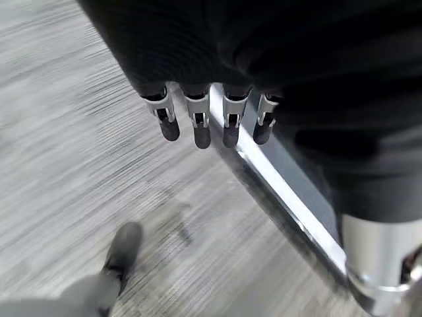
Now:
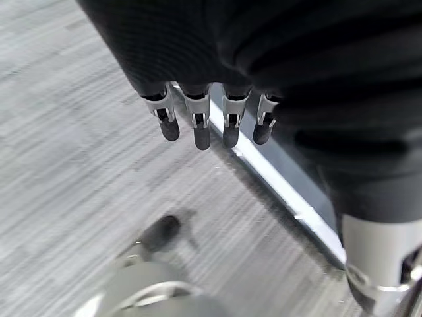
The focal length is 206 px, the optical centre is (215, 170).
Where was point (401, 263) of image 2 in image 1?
on the gripper
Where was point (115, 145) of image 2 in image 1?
[127, 153]
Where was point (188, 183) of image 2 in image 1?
[201, 196]
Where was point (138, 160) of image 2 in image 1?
[151, 169]
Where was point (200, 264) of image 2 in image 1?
[210, 281]
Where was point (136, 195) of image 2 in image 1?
[148, 206]
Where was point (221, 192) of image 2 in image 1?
[233, 207]
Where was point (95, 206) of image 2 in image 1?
[105, 217]
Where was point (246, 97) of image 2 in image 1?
on the gripper
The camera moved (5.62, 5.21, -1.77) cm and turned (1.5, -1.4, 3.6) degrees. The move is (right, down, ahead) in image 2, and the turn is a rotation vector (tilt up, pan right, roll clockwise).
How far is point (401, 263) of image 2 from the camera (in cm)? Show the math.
Same point in image 1: it moves with the camera, so can't triangulate
Estimated depth: about 6.2 cm
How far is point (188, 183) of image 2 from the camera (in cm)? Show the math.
Same point in image 1: (201, 196)
Lens distortion: small
With the camera's turn undone = (201, 196) rotated by (-1.5, 1.4, -3.6) degrees = (208, 202)
Disparity in x = 208 - 188 = 20 px
Pixels from centre = 208 - 215 = -7 px
Depth = (focal length * move right - pixels from centre * move ahead) / disparity = (206 * 5.62 - (-7) * (-1.77)) / 20 = (1157.72 - 12.39) / 20 = 1145.33 / 20 = 57.3 cm
